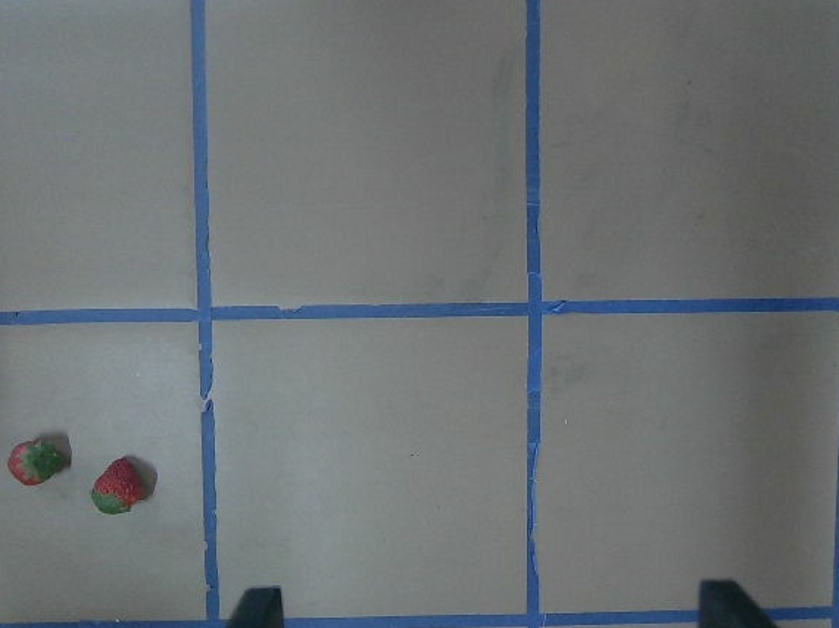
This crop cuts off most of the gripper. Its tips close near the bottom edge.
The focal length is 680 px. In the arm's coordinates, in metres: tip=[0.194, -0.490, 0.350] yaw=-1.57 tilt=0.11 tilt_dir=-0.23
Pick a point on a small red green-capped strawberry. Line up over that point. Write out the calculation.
Small red green-capped strawberry: at (36, 459)
Spot straight below the gripper: (445, 432)
Offset right in the picture ≈ -0.291 m
Offset up in the picture ≈ -0.011 m
Picture right, in the arm's axes = (cos(yaw), sin(yaw)) = (cos(-1.57), sin(-1.57)) = (0.001, -1.000)
Picture up, in the arm's axes = (-sin(yaw), cos(yaw)) = (1.000, 0.001)
Move = offset right × picture right + offset up × picture up = -0.291 × (0.001, -1.000) + (-0.011) × (1.000, 0.001) = (-0.011, 0.291) m
Goal = tip + move = (0.194, -0.490) + (-0.011, 0.291) = (0.183, -0.199) m
Length of the move = √((-0.011)² + 0.291²) = 0.291 m
Lined up already (within 0.02 m)? 0.291 ≥ 0.02, so no
